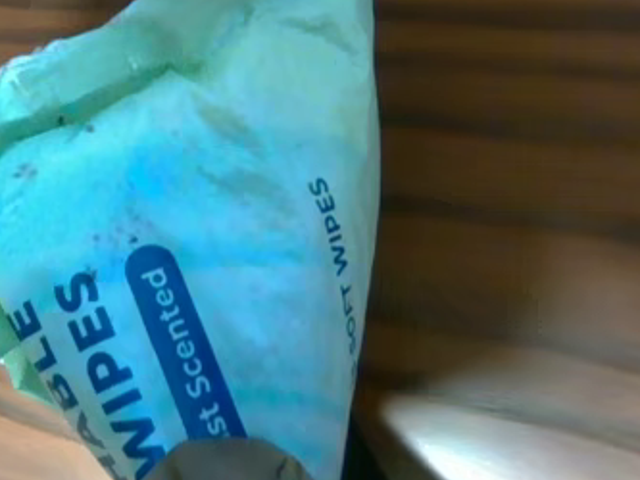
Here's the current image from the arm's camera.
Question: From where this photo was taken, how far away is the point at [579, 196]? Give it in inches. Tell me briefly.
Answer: The point at [579, 196] lies at roughly 3.4 in from the camera.

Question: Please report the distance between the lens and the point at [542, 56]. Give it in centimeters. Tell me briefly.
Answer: Looking through the camera, the point at [542, 56] is about 8.2 cm away.

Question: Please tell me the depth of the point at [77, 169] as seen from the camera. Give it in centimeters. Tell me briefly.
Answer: The z-distance from the camera to the point at [77, 169] is 5.2 cm.

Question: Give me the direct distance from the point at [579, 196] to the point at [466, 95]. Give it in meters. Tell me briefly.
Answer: Between the point at [579, 196] and the point at [466, 95], the distance is 0.020 m.

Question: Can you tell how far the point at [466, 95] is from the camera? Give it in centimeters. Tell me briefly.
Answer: The distance from the camera to the point at [466, 95] is 8.4 cm.

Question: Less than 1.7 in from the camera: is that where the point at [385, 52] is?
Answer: no

